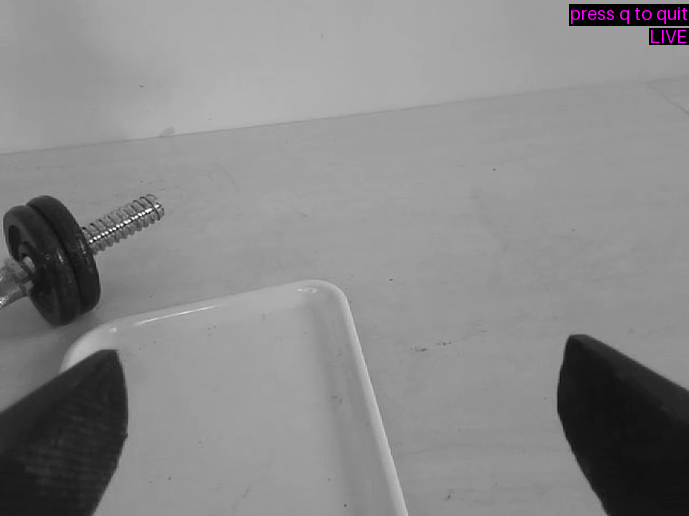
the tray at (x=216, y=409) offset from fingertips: 74mm left, 139mm down, 164mm forward
